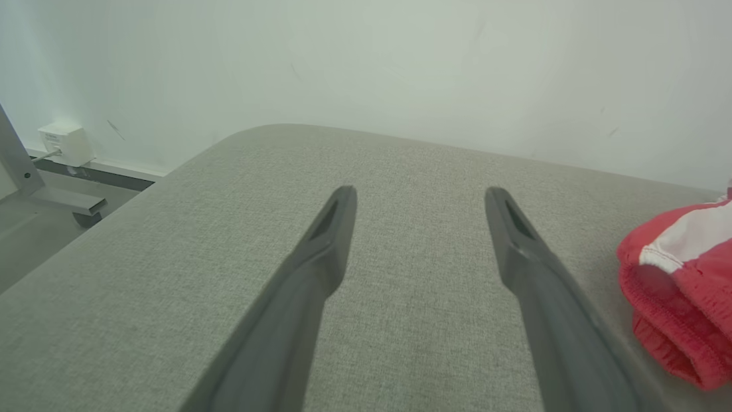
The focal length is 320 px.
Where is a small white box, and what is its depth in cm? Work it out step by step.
Pixel: (62, 135)
Edge pixels: (58, 123), (75, 166)
Apparent size = sqrt((75 - 58)^2 + (166 - 123)^2) = 46 px
Actual size: about 11.1 cm
Distance from the camera = focal length * actual size / apparent size = 320 * 11.1 / 46 = 77.2 cm
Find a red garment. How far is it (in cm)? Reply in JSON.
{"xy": [725, 290], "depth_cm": 16.4}
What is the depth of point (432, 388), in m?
0.17
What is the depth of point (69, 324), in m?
0.19
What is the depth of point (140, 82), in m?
0.65
